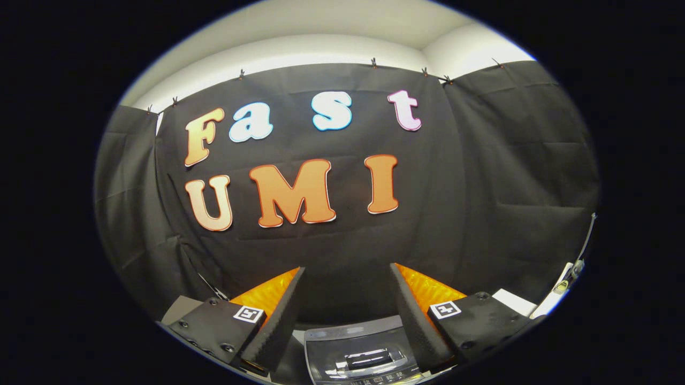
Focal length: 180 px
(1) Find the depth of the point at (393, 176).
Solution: 87.0 centimetres
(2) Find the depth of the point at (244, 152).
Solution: 75.4 centimetres
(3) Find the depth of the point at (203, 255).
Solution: 80.3 centimetres
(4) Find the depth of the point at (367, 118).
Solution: 82.4 centimetres
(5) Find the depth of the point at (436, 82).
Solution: 85.8 centimetres
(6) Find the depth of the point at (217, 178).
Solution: 73.7 centimetres
